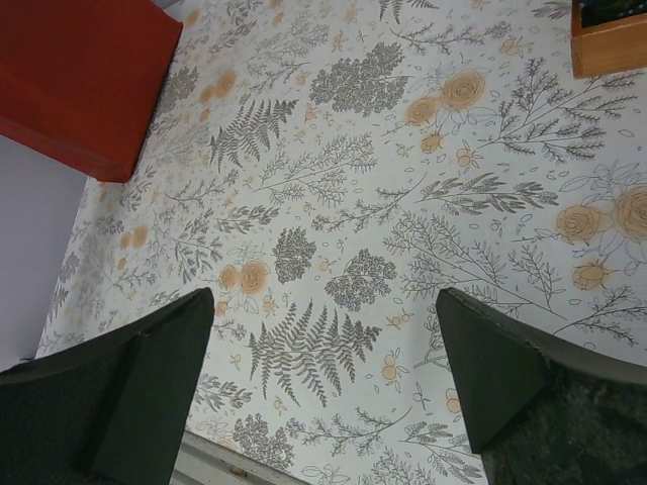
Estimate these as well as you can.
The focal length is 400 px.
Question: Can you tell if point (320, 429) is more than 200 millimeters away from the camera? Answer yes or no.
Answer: Yes

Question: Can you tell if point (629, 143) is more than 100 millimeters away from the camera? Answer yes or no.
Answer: Yes

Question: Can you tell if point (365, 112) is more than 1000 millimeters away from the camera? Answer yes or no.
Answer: No

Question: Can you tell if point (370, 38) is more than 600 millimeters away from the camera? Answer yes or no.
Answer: No

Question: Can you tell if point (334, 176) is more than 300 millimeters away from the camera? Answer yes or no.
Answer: Yes

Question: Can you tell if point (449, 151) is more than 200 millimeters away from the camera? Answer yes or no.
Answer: Yes

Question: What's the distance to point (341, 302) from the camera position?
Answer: Approximately 378 millimeters.

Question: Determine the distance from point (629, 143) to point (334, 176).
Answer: Looks like 253 millimeters.

